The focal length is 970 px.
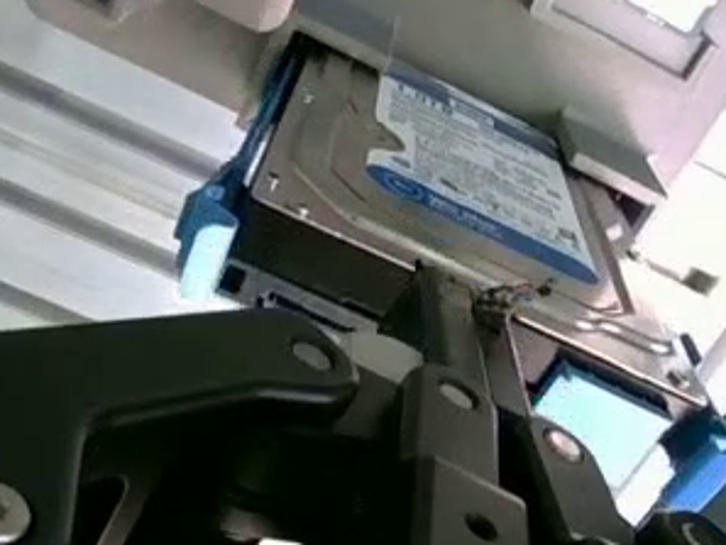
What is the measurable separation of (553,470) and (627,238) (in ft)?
0.514

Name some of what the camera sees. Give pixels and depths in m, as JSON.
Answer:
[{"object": "disk", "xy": [487, 177], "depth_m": 0.248}]

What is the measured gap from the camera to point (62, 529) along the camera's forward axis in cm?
7.4

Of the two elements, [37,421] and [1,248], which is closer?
[37,421]

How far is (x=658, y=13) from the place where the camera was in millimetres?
294

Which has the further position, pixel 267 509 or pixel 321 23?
pixel 321 23

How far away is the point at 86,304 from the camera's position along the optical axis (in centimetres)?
36.7

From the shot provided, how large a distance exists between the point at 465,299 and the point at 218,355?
62mm

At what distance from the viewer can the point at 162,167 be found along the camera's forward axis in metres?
0.343

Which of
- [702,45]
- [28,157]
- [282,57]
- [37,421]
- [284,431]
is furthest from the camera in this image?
[28,157]

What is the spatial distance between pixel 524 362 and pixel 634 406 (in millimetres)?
23

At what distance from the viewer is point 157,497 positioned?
3.99 inches

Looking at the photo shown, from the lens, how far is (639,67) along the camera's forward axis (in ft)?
0.998

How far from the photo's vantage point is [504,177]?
254 millimetres

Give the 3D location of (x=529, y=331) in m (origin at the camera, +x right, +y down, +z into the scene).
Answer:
(0.032, 0.012, 0.187)

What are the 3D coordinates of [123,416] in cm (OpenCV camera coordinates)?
(-2.2, 1.3, 8.9)

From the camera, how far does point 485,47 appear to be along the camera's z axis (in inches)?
12.27

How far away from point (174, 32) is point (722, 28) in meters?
0.170
